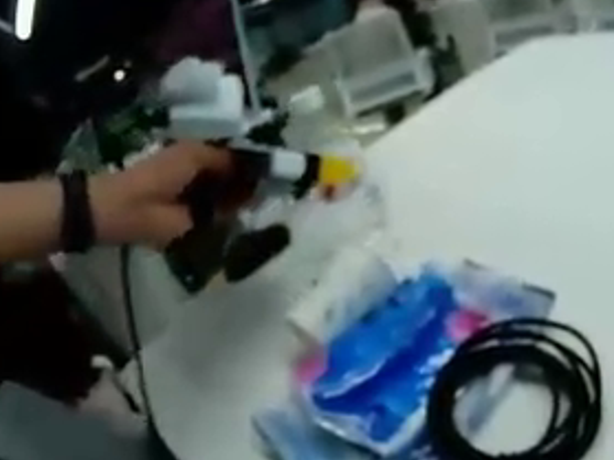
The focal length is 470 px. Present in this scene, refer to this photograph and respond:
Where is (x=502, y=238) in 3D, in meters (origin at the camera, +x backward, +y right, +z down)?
(-0.391, 0.174, 0.006)

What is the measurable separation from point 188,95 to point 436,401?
0.305 m

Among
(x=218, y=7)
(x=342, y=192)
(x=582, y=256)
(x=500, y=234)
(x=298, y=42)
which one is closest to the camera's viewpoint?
(x=582, y=256)

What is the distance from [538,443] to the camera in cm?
19.9

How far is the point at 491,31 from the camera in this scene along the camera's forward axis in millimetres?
2609

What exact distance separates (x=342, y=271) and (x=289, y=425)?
12.3 cm

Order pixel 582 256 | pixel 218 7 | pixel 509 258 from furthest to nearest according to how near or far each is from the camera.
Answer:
pixel 218 7 > pixel 509 258 > pixel 582 256

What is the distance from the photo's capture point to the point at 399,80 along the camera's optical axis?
248.6 cm

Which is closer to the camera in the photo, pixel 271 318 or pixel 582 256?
pixel 582 256

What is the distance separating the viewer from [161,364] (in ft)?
1.716

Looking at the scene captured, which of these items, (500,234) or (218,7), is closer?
(500,234)

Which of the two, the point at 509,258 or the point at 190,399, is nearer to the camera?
the point at 509,258

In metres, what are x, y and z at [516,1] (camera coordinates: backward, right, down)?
(-2.421, 1.150, -1.461)

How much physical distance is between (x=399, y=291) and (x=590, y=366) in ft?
0.499

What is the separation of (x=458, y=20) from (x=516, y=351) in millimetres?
3521

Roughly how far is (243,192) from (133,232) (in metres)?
0.112

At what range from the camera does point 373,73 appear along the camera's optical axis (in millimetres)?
2500

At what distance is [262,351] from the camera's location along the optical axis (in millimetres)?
435

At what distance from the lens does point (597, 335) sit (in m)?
0.250

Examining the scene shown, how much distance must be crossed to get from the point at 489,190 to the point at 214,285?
1.232ft

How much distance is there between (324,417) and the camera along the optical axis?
265mm

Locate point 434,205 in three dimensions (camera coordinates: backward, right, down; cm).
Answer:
(-50.7, 14.1, -2.8)

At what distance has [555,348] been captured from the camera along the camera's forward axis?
0.244m
